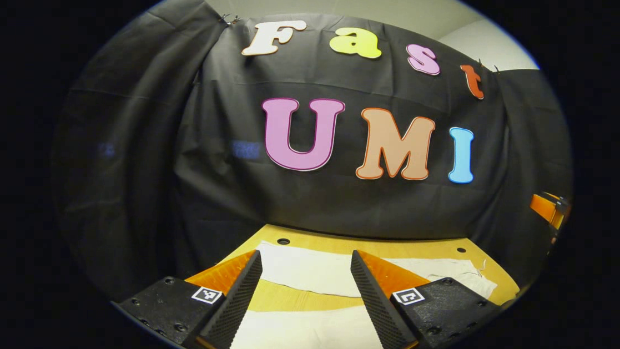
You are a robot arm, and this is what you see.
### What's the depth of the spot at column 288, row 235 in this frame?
~0.665 meters

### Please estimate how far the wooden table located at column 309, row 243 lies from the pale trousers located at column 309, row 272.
~0.179 meters

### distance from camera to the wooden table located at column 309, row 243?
~0.618 meters

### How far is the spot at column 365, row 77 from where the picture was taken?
~0.576 meters

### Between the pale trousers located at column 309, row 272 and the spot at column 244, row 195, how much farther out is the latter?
~0.253 meters

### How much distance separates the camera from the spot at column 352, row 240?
~0.671 meters

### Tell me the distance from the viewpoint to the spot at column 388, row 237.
~0.660 meters

